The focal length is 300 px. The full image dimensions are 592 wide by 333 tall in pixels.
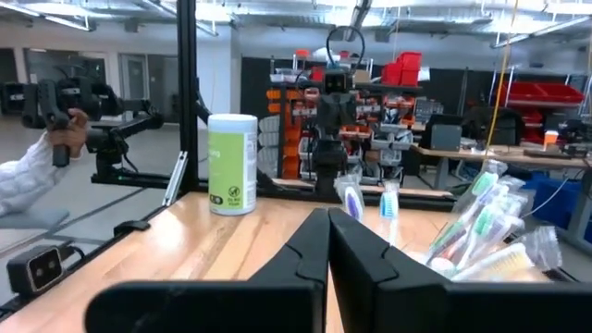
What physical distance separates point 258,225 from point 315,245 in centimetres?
55.9

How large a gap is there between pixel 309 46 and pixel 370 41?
973 millimetres

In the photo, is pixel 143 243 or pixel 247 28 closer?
pixel 143 243

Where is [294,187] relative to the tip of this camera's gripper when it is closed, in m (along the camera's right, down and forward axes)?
(-0.018, 0.034, 0.708)

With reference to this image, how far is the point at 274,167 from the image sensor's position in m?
2.940

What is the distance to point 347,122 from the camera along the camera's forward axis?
56.5cm

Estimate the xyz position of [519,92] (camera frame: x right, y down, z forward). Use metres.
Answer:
(3.042, -1.027, 4.061)

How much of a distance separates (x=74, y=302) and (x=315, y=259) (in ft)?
1.420

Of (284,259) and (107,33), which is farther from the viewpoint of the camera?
(107,33)

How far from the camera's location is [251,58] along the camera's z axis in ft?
16.088

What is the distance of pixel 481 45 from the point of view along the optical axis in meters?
4.536

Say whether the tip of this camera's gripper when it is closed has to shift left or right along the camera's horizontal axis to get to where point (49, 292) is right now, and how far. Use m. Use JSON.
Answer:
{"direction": "left", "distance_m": 0.328}

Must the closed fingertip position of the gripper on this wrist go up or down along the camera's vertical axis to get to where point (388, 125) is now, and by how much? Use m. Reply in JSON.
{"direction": "up", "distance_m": 0.331}

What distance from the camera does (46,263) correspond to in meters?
0.384

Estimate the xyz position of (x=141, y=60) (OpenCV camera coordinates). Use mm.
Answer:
(-2543, -1755, 4861)

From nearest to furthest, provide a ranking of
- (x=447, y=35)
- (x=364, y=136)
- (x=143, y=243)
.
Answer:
(x=143, y=243)
(x=364, y=136)
(x=447, y=35)

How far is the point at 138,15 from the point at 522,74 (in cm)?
604.3

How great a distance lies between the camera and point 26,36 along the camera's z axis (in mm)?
4681

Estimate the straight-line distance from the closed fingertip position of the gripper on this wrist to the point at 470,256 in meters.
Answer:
0.278

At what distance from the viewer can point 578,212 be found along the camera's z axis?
2407 mm

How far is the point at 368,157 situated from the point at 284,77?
1039 mm

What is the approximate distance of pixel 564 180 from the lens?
8.433 feet

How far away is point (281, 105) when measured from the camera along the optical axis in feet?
8.955

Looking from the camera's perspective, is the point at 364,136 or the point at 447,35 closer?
the point at 364,136

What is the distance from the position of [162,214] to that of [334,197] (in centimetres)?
40.6

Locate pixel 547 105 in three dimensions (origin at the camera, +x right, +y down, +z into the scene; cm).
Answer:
(337.1, -83.7, 399.9)

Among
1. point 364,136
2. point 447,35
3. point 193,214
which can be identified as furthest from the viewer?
point 447,35
